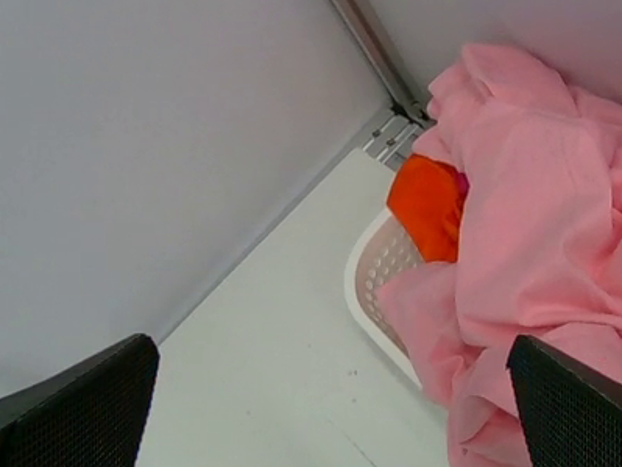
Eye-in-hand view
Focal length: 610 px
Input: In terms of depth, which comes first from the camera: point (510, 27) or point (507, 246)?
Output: point (507, 246)
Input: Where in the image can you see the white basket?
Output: (371, 279)
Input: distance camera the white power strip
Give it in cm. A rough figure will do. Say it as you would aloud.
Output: not found
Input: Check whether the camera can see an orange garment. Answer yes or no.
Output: yes
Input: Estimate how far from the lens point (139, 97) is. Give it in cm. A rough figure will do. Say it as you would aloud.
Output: sixty-one centimetres
